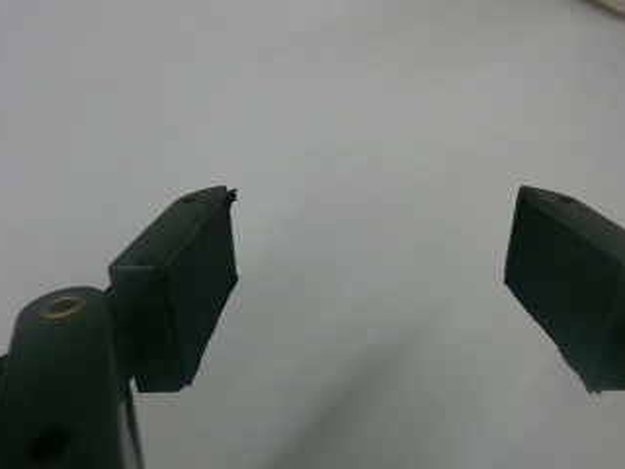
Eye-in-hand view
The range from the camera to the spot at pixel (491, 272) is 0.17 m.
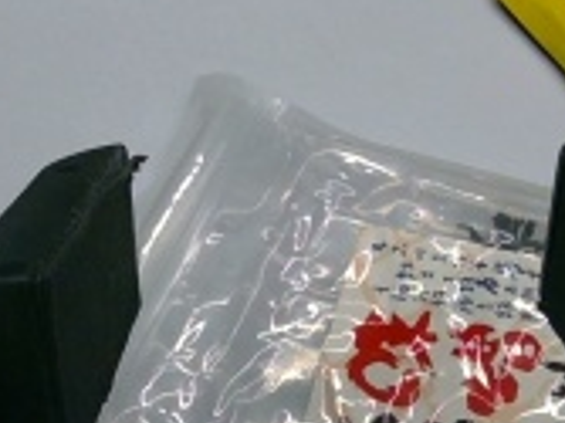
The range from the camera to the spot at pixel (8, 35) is 0.31 m.
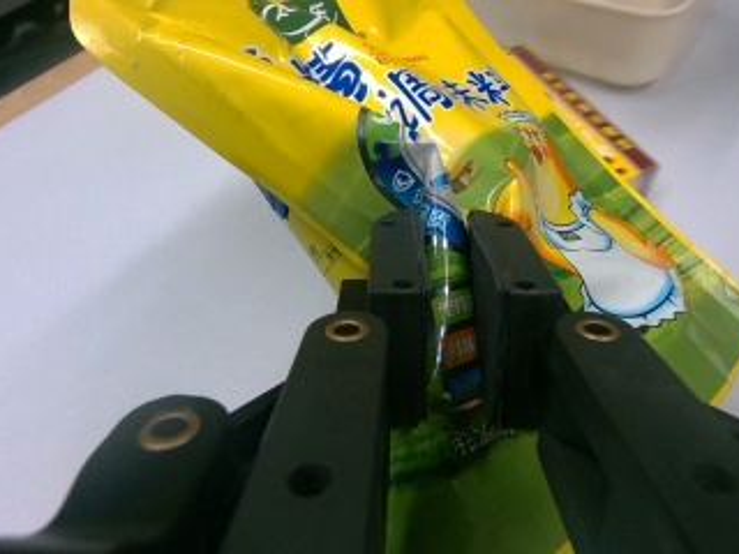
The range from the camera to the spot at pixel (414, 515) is 0.09 m.
